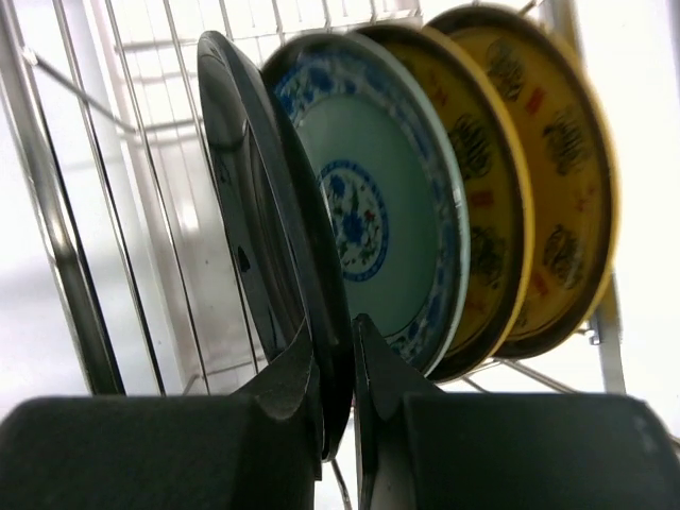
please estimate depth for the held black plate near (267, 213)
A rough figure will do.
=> around 20 cm
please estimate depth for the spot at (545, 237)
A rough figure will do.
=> around 16 cm
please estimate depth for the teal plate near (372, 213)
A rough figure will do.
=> around 17 cm
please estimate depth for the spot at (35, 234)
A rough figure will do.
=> around 23 cm
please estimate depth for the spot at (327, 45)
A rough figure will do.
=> around 15 cm
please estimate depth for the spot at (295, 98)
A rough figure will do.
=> around 18 cm
